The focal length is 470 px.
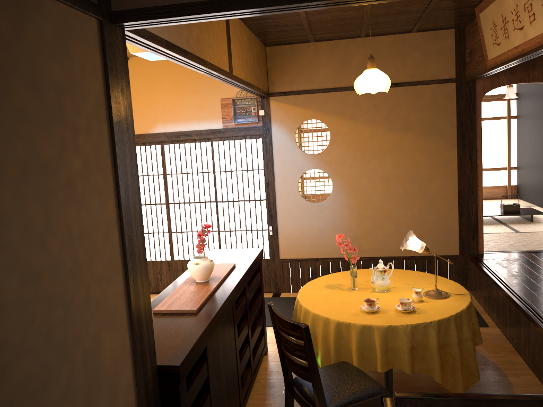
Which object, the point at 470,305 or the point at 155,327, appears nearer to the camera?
the point at 155,327

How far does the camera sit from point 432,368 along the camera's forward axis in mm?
3076

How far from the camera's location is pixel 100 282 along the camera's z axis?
170 centimetres

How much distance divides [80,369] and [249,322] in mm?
2166

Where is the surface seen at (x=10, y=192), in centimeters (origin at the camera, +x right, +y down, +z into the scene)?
(-71, 1, 127)

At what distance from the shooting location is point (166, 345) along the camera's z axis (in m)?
2.32

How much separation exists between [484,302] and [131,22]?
4554mm

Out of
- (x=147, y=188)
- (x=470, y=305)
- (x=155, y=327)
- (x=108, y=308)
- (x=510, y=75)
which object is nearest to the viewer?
(x=108, y=308)

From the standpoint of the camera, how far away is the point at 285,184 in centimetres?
577

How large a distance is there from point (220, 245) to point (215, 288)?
9.48 feet

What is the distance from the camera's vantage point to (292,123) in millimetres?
5666

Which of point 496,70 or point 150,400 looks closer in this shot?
point 150,400

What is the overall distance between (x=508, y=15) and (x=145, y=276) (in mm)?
3378

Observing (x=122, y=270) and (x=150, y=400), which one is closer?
(x=122, y=270)

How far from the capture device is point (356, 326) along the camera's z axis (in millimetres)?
3124

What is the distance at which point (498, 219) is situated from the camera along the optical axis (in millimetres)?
7458

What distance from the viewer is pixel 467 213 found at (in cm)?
547

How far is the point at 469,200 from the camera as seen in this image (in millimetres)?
5449

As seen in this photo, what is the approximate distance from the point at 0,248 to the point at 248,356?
2.66m

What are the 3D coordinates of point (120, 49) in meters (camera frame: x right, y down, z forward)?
(-0.61, -0.57, 1.91)

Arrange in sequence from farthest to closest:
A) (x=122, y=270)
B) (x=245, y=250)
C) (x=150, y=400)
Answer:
(x=245, y=250), (x=150, y=400), (x=122, y=270)

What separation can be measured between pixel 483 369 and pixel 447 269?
191 cm

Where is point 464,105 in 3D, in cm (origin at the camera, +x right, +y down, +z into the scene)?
(219, -96, 533)
